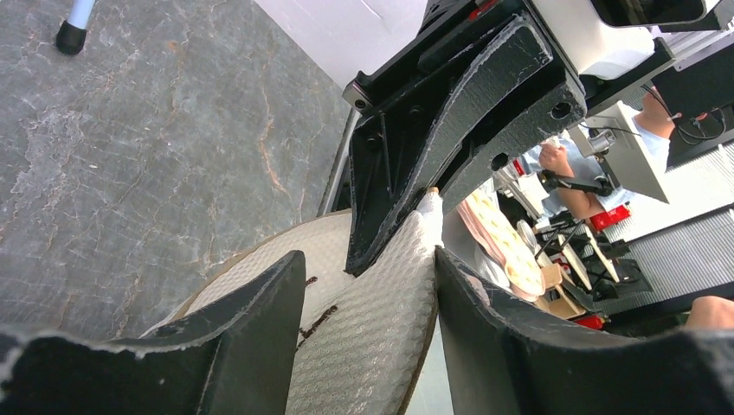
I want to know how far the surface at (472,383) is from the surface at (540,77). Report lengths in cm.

Somewhere around 13 centimeters.

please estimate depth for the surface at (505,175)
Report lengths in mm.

1339 millimeters.

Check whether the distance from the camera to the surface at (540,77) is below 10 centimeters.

nope

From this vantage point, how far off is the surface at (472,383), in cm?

It's roughly 9 centimeters from the lens.

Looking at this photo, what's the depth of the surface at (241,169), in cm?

Maybe 45 centimeters.

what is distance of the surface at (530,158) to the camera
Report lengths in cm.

149 centimeters from the camera.

